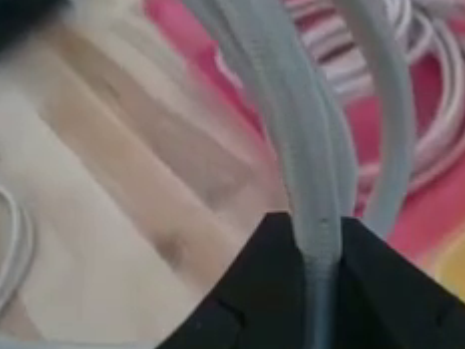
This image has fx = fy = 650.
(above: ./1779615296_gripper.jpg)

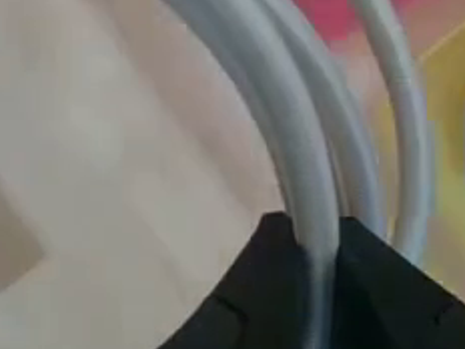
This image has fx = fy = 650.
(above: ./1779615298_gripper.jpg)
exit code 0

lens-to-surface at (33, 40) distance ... 332 millimetres
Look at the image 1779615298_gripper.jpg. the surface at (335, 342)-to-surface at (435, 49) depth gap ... 260 millimetres
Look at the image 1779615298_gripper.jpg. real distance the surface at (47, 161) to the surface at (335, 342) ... 266 millimetres
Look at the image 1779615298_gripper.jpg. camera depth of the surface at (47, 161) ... 329 millimetres
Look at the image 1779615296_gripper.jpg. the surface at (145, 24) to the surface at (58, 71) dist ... 82 millimetres
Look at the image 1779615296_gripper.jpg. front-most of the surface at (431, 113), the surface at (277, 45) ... the surface at (277, 45)
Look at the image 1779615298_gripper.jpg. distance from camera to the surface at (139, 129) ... 335 millimetres
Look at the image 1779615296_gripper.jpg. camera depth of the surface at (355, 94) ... 397 millimetres
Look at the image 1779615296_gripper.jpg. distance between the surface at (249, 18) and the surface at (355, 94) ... 327 millimetres
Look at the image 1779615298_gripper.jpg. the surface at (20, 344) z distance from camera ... 323 millimetres
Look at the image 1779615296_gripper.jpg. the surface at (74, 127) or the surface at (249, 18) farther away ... the surface at (74, 127)
